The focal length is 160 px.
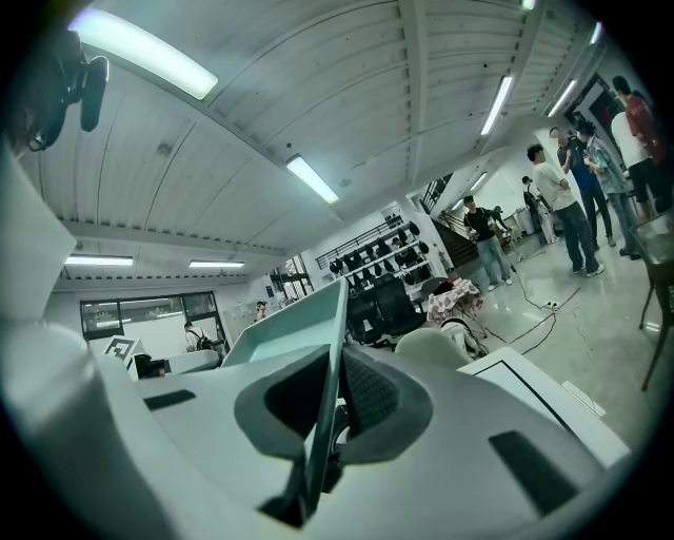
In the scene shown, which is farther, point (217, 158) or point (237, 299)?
point (237, 299)

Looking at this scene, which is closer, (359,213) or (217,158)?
(217,158)

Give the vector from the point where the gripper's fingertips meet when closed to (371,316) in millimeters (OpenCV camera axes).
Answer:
(467, 599, 1904)

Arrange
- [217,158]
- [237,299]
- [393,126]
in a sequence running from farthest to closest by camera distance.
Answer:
[237,299] → [393,126] → [217,158]

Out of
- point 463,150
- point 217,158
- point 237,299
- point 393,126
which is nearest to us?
point 217,158

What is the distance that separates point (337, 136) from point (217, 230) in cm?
239.2

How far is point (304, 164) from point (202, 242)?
7.403ft

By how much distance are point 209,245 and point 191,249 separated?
331 mm

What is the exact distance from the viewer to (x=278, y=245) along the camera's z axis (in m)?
3.89

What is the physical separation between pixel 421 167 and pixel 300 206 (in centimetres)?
273.4

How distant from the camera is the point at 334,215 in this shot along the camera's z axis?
3298 millimetres

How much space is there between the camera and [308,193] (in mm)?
2290

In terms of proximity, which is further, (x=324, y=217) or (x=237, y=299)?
(x=237, y=299)

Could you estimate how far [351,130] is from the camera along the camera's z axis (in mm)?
1627

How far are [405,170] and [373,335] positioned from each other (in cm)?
320.5

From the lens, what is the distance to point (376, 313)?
2.00 m

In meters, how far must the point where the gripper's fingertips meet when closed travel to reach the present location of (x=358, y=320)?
2.08

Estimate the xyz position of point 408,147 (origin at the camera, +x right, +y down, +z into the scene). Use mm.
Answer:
(1220, -2041, 2188)

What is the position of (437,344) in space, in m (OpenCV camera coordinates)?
(0.454, 0.345, 0.602)

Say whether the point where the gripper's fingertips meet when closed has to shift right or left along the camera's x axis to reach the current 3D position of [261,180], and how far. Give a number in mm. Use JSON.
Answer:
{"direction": "left", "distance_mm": 989}

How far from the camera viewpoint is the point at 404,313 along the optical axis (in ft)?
6.75

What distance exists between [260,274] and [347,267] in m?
2.91

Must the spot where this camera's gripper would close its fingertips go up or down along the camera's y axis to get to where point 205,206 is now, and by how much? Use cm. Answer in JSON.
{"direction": "up", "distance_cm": 89.8}

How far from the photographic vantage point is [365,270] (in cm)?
302.7

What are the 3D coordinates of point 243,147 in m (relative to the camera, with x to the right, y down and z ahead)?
(-0.845, -1.099, 1.127)

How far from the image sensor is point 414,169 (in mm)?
2590

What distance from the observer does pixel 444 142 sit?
2.25m
